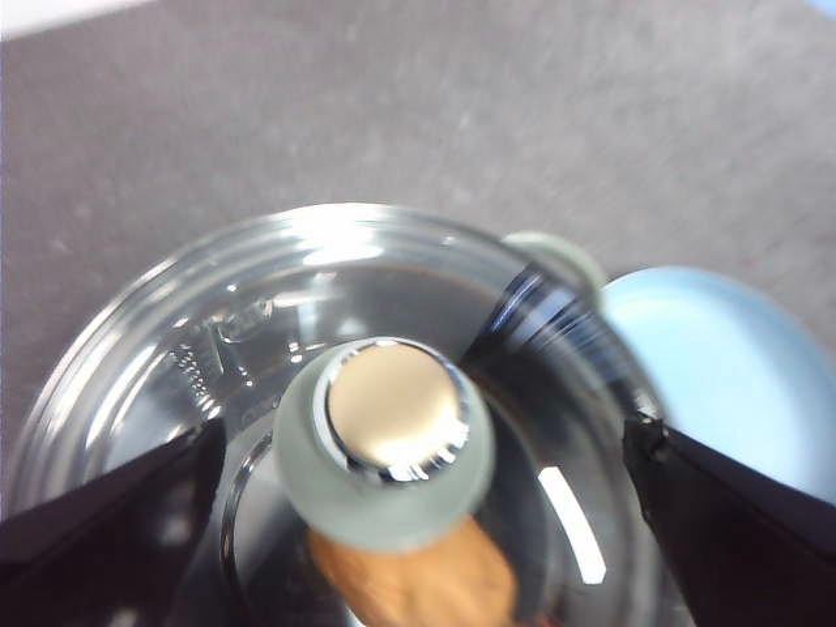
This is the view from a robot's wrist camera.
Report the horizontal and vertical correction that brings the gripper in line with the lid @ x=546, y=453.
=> right: 62 mm, then down: 105 mm
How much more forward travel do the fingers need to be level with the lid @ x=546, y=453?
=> around 149 mm
